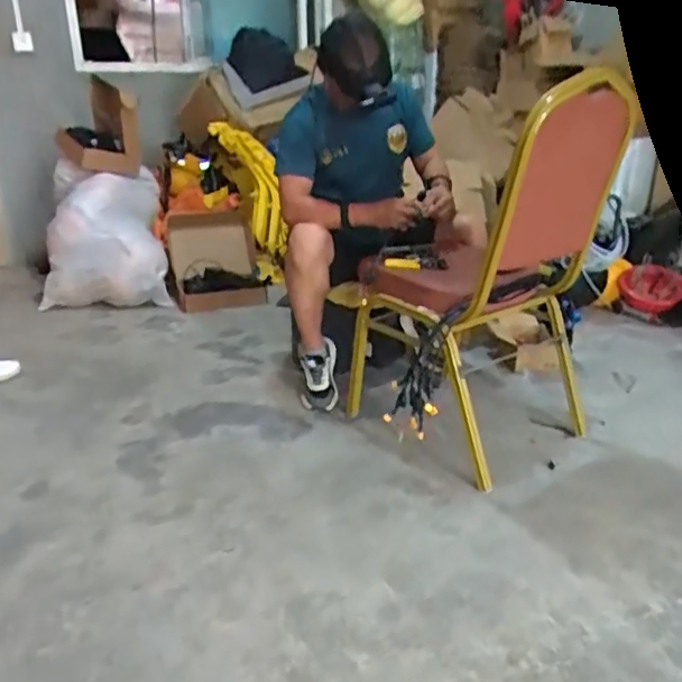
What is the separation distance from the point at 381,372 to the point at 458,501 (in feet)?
2.485

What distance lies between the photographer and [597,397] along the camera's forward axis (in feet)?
6.758

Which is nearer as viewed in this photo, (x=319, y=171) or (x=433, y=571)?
(x=433, y=571)

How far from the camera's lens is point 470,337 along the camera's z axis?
7.487 feet

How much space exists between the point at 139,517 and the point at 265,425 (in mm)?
489

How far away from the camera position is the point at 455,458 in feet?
5.238

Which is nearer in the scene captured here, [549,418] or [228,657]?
[228,657]

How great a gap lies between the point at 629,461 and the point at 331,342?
93.7 cm

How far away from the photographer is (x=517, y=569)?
131.0cm

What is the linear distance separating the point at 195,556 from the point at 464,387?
2.352 feet

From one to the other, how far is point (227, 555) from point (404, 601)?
379 mm

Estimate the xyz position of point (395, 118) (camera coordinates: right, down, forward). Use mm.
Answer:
(146, -597, 1756)

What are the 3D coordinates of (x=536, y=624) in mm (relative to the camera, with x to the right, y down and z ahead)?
(344, 498, 1153)

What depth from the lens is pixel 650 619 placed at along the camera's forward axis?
117.6 centimetres

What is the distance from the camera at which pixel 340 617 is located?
118.0 cm

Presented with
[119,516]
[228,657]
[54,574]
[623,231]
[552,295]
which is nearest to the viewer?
[228,657]

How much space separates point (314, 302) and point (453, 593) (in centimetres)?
96.0

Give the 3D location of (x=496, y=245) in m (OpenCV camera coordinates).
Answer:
(0.324, -0.200, 1.367)

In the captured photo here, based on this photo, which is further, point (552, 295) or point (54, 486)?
point (552, 295)

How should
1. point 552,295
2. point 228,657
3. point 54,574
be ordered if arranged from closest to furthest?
1. point 228,657
2. point 54,574
3. point 552,295

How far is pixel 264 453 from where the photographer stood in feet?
5.841

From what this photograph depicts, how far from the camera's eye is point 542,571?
4.200 ft

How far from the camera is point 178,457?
173.6 centimetres
